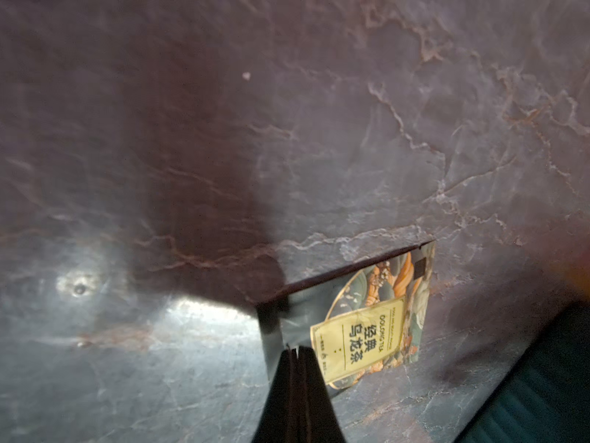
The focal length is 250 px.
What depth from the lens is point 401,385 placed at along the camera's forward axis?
16.9 centimetres

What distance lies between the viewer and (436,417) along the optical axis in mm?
217

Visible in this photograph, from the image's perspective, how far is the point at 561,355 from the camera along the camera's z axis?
0.692 ft

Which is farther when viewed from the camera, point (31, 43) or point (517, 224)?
point (517, 224)

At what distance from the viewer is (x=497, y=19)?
0.276 feet

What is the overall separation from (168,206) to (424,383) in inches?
8.04

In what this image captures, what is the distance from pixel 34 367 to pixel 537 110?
20.8 centimetres

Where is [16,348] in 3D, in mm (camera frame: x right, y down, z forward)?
(-80, 34, 72)

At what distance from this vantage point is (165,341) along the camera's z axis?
0.088m

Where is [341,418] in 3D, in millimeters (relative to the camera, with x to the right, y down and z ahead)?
(29, 116, 157)

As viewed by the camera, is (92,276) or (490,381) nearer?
(92,276)

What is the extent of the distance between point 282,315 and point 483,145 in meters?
0.109

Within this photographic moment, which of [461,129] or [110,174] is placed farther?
[461,129]

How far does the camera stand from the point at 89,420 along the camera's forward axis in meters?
0.091

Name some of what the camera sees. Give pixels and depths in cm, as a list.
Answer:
- black sachet tea bag (364, 330): 12.1 cm

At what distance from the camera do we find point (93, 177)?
0.204 ft

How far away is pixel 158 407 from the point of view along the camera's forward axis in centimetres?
9.9
